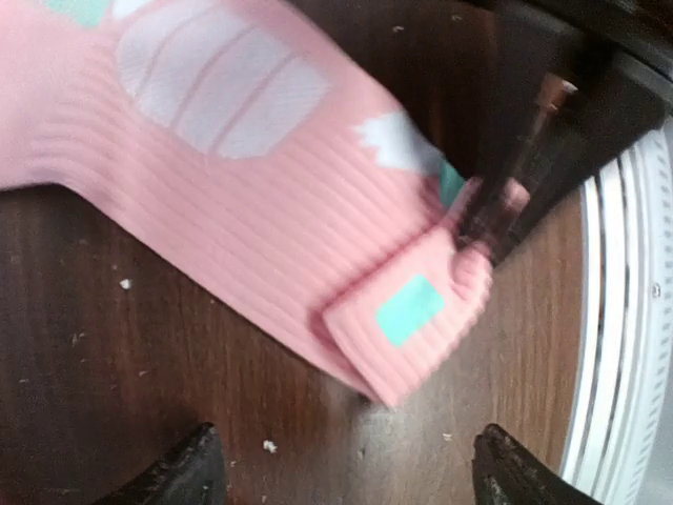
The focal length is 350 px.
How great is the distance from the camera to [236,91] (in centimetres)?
10.0

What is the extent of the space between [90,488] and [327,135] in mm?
154

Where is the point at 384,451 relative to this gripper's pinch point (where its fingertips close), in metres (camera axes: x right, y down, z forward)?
(0.014, 0.020, 0.030)

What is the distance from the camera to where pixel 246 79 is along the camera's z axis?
0.100 meters

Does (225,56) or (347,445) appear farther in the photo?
(347,445)

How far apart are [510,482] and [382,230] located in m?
0.082

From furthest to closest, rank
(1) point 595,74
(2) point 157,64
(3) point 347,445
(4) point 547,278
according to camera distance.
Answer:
(4) point 547,278 > (3) point 347,445 > (2) point 157,64 > (1) point 595,74

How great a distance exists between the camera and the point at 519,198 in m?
0.094

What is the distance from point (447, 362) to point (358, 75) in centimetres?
11.0

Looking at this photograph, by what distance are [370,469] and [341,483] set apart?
13 millimetres

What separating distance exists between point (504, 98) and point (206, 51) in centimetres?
9.2

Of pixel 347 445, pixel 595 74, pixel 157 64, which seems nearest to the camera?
pixel 595 74

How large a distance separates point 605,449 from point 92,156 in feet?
1.005

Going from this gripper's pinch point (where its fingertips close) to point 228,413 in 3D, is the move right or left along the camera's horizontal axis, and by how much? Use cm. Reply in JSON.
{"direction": "left", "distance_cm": 4.0}

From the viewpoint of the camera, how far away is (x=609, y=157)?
7.0 cm

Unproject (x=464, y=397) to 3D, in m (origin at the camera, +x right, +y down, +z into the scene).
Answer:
(0.049, 0.055, 0.133)

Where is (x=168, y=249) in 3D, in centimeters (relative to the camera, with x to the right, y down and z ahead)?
(-5.5, -0.4, 10.0)

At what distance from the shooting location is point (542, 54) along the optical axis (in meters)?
0.065

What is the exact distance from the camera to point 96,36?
0.087 metres

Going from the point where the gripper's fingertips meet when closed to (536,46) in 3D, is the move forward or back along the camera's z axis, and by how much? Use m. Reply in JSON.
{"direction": "back", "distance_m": 0.029}

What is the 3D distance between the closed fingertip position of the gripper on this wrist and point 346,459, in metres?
0.033

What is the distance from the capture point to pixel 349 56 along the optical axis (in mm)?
118

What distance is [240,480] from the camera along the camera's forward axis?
10.7 cm

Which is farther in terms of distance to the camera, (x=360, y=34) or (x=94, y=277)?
(x=360, y=34)

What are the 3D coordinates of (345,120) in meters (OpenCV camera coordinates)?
(0.000, -0.046, 0.107)

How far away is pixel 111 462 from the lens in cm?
9.4
